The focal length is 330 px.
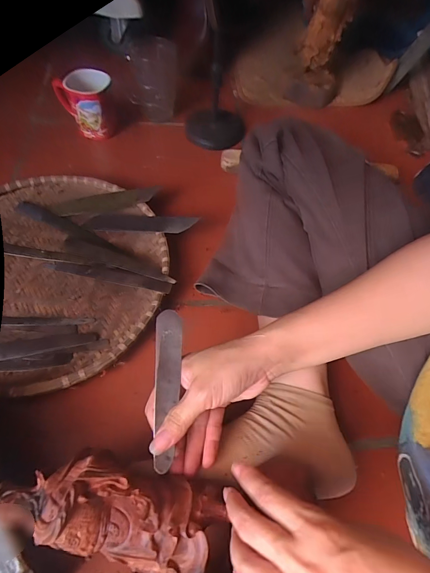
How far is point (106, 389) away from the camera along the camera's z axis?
0.387 meters

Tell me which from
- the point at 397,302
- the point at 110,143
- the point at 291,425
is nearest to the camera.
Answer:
the point at 397,302

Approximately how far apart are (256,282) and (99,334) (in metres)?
0.213

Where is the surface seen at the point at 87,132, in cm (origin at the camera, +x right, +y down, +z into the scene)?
(-24.0, -28.9, 61.5)

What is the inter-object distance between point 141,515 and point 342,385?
0.910ft

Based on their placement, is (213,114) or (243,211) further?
(213,114)

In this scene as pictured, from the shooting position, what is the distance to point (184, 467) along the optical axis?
0.948ft

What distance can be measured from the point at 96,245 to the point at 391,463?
468 mm

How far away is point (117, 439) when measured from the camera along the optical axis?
1.197 ft

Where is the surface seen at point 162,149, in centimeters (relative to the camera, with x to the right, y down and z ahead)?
(-9.9, -25.8, 61.6)

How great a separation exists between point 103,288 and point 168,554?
0.317 meters

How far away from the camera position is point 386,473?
359 millimetres

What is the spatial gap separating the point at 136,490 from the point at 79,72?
2.173ft

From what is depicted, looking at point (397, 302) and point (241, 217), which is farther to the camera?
point (241, 217)

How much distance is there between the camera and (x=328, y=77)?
888 millimetres

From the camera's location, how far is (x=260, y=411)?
34.5 cm

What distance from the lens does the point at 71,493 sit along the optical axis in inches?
9.40

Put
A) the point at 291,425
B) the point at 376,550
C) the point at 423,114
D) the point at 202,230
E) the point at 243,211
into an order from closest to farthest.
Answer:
the point at 376,550
the point at 291,425
the point at 243,211
the point at 202,230
the point at 423,114

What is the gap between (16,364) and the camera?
1.291ft

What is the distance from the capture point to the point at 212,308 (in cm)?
45.9

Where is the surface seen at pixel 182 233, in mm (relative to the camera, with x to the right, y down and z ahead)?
(-48, -78, 482)
